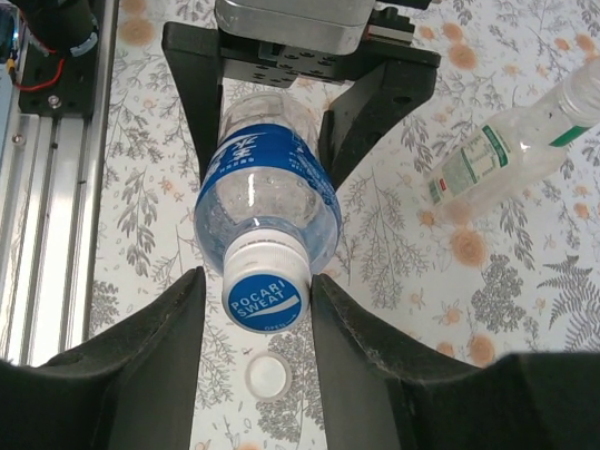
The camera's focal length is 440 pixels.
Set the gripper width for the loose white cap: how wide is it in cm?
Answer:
Probably around 4.1 cm.
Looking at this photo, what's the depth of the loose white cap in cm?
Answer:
Estimated at 38.8 cm.
